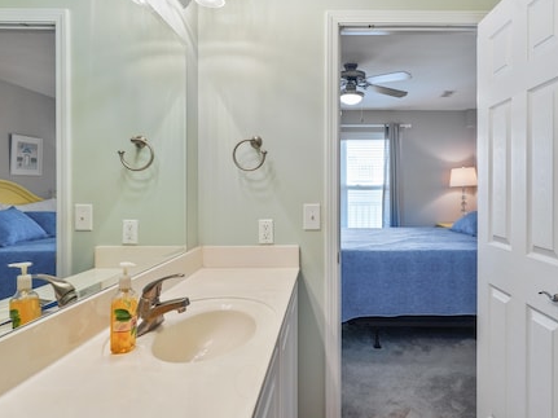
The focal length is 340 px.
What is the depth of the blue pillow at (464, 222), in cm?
366.3
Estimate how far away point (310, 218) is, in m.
1.623
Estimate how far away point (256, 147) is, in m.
1.611
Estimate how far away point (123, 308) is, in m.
0.819
